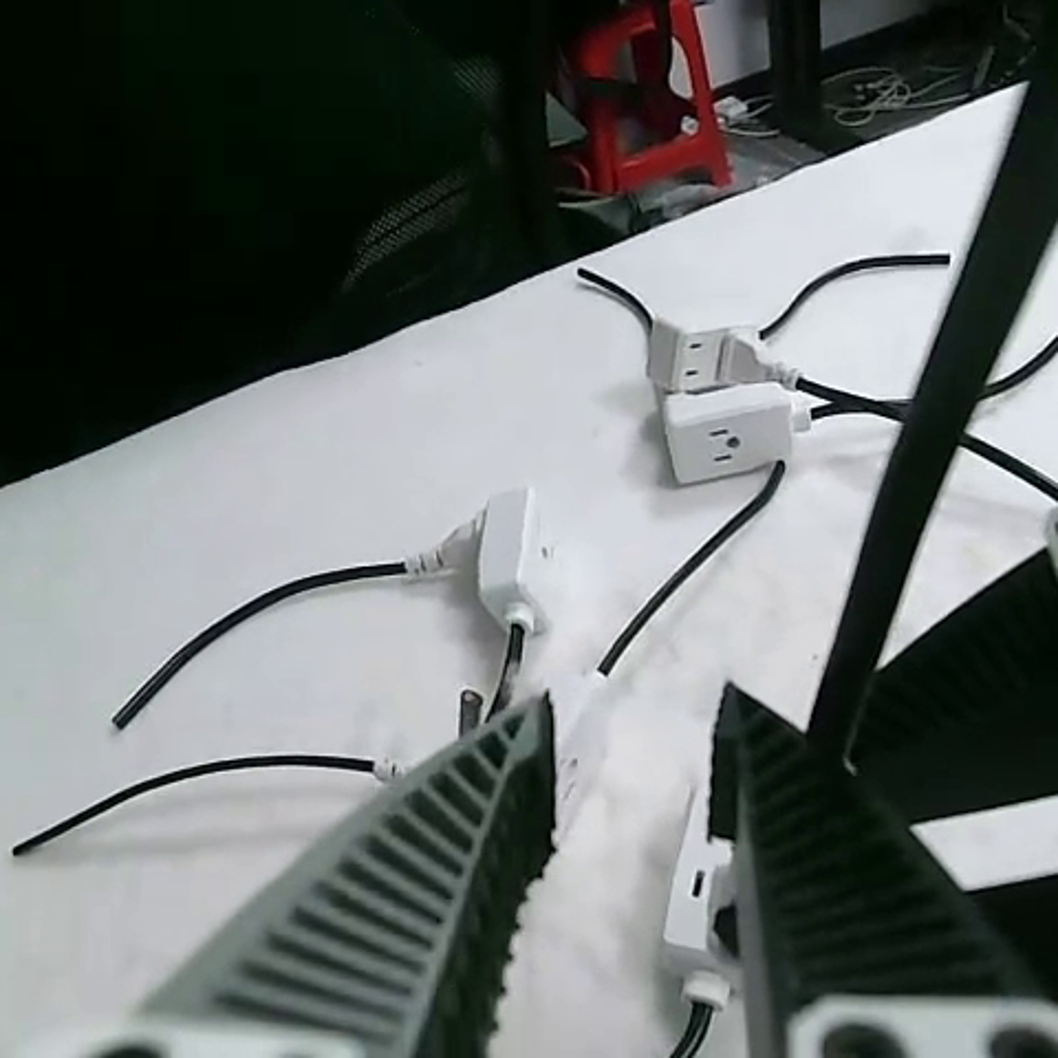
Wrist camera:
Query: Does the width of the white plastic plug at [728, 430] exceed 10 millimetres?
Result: Yes
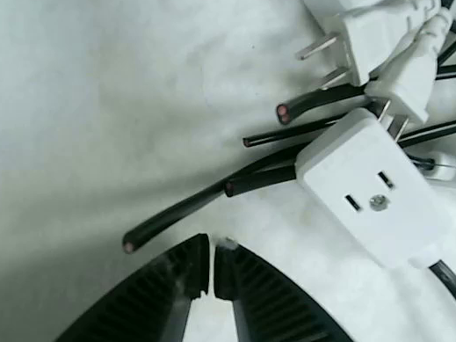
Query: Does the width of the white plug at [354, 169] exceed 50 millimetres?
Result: No
